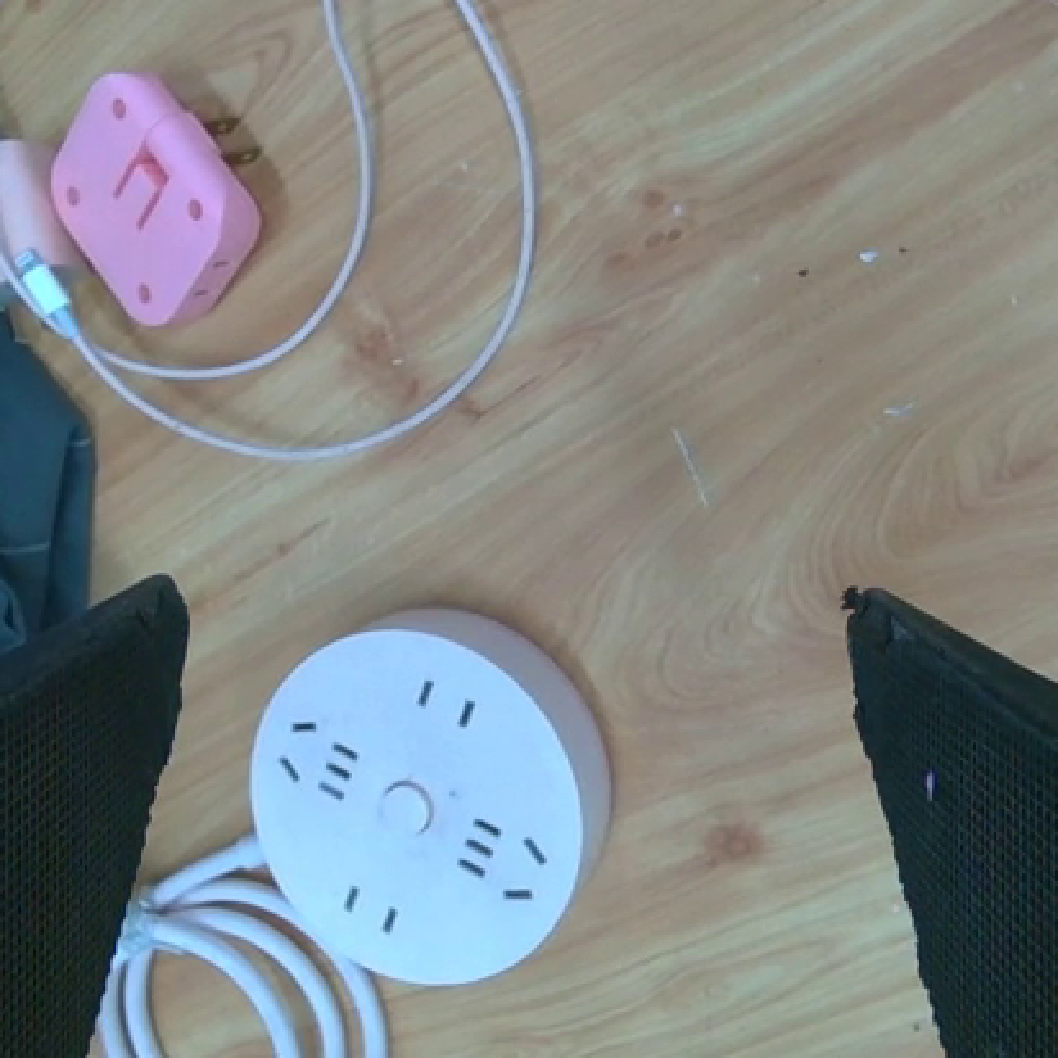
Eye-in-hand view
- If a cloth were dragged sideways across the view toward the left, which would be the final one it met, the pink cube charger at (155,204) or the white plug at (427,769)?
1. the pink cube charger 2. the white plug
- 1
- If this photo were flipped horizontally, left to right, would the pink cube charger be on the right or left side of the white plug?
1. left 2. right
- 2
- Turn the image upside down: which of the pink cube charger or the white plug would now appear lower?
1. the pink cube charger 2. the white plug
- 1
